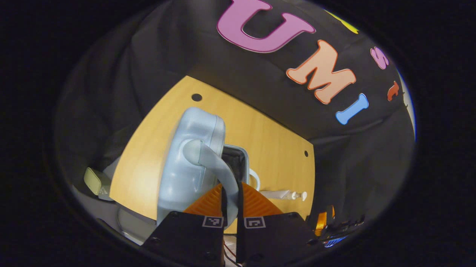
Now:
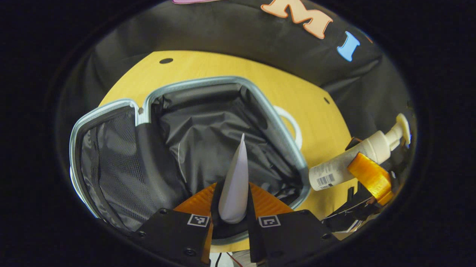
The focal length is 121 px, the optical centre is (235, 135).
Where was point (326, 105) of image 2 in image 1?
[303, 158]
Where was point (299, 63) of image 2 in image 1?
[296, 121]
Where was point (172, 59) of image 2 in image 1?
[201, 96]
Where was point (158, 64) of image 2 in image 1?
[190, 99]
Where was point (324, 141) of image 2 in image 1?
[283, 185]
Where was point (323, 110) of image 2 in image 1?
[297, 164]
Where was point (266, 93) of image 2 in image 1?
[256, 146]
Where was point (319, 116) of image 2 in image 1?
[290, 166]
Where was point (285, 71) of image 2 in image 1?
[282, 124]
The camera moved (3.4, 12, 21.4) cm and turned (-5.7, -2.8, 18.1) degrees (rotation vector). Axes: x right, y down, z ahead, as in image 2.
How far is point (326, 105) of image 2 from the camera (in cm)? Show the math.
Match in image 1: (303, 158)
Lens distortion: too large to triangulate
Depth by eye ≈ 50.6 cm
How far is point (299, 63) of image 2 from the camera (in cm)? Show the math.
Match in image 1: (296, 121)
Lens distortion: too large to triangulate
Depth by eye ≈ 42.9 cm
